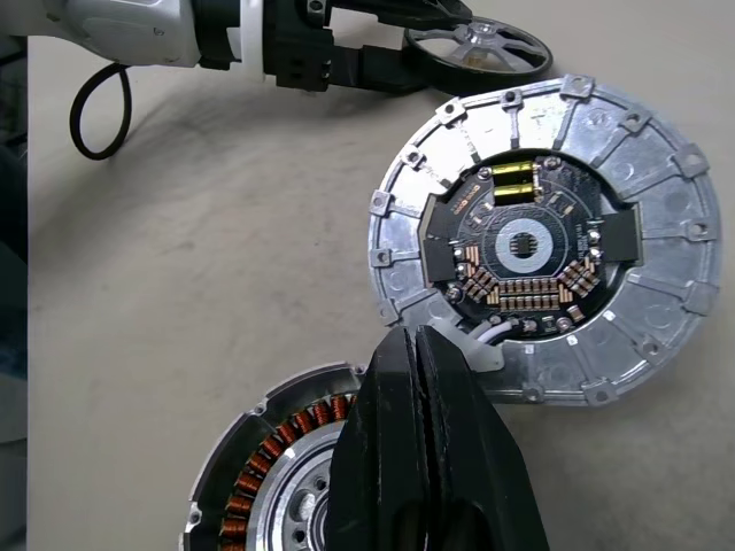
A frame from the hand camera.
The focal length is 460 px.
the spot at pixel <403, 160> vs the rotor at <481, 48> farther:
the rotor at <481, 48>
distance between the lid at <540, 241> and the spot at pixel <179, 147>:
9.7 in
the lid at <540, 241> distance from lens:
5.0 in
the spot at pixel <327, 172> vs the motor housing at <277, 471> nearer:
the motor housing at <277, 471>
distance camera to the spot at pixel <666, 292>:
4.4 in
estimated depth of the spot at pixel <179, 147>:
11.5 in
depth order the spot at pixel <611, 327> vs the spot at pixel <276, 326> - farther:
the spot at pixel <276, 326>
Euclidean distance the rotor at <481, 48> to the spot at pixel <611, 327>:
7.2 in
